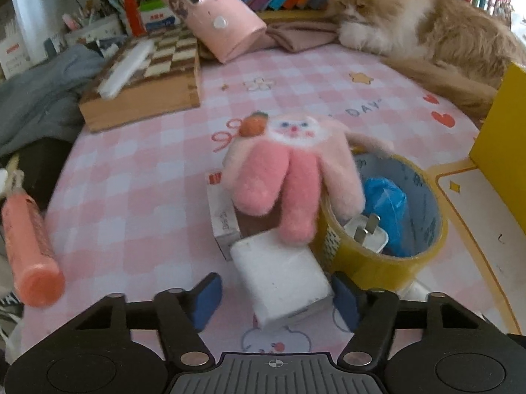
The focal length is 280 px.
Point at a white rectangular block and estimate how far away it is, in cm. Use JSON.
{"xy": [287, 285], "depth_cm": 14.2}
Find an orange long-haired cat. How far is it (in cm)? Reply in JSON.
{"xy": [444, 43], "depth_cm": 31.3}
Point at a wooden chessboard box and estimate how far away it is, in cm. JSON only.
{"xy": [165, 83], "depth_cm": 26.0}
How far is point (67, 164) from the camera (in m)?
0.245
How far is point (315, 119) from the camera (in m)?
0.184
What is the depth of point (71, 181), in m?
0.228
